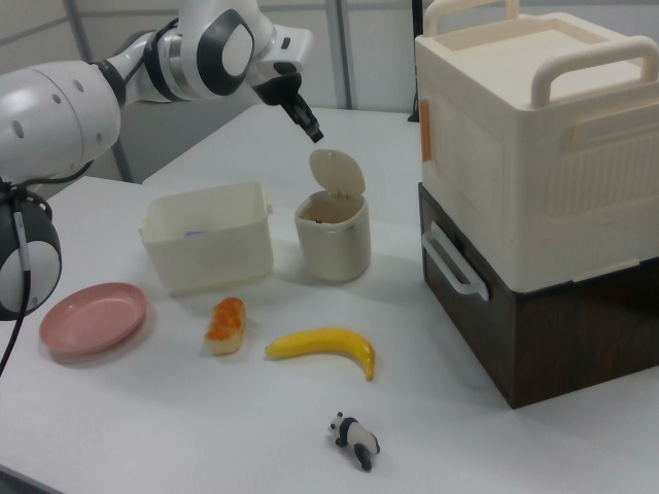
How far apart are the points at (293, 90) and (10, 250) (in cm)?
53.8
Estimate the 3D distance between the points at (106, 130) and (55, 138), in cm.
6.3
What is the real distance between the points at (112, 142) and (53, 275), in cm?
17.4
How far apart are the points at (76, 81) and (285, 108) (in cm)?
42.1
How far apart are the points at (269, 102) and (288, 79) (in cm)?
4.9
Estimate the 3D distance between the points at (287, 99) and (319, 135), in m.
0.121
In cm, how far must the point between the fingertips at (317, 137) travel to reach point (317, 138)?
1.7
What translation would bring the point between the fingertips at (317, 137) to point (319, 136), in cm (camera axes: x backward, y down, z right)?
1.7, 0.1, 0.4
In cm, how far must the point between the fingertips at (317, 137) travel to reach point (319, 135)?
1.9
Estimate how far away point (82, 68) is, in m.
0.644
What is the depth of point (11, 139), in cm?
56.9
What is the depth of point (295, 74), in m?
0.959
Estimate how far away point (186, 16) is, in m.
0.800
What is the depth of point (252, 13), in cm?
85.5
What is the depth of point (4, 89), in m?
0.582
